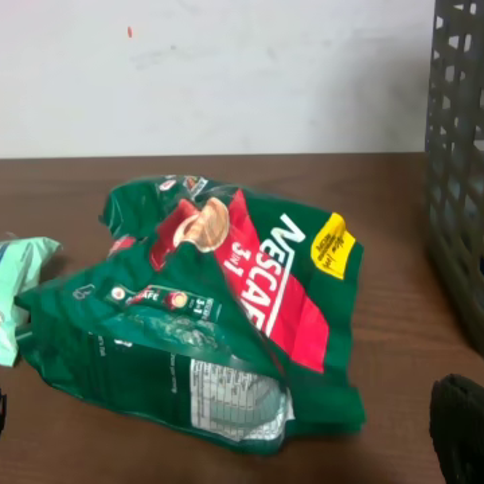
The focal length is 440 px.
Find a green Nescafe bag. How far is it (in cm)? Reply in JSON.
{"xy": [191, 335], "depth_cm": 23.3}
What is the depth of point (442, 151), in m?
0.33
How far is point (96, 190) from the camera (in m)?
0.56
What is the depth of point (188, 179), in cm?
35.5
